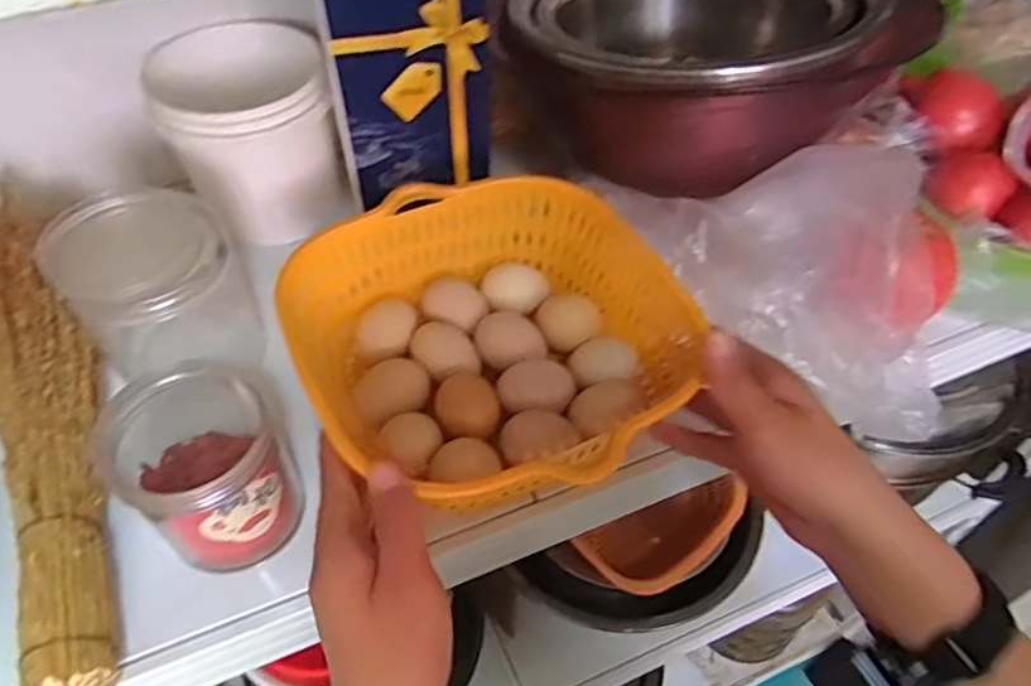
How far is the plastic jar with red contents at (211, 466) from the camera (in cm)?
39.4
